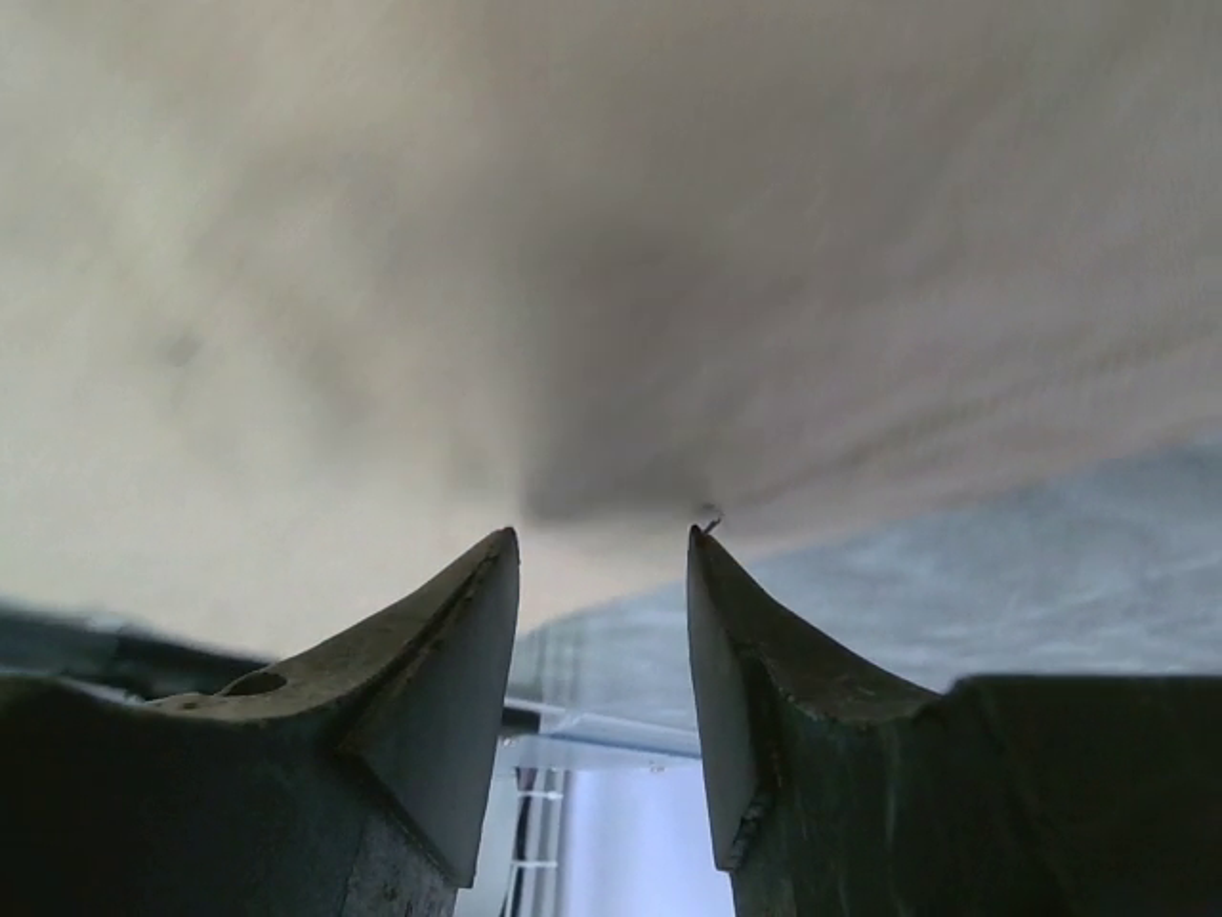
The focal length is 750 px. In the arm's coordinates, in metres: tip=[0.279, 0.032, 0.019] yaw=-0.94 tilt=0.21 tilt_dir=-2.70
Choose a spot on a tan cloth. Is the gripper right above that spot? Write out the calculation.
Tan cloth: pixel (478, 247)
Going straight down, the gripper lands at: (601, 509)
Offset right in the picture ≈ -0.012 m
Offset up in the picture ≈ 0.074 m
Picture right, in the arm's axes = (cos(yaw), sin(yaw)) = (cos(-0.94), sin(-0.94)) = (0.590, -0.808)
Picture up, in the arm's axes = (-sin(yaw), cos(yaw)) = (0.808, 0.590)
Move = offset right · picture right + offset up · picture up = -0.012 · (0.590, -0.808) + 0.074 · (0.808, 0.590) = (0.053, 0.053) m
Target = tip + move = (0.279, 0.032) + (0.053, 0.053) = (0.332, 0.085) m
Distance to move = √(0.053² + 0.053²) = 0.075 m
Lined up (within 0.02 m)? 0.075 ≥ 0.02, so no
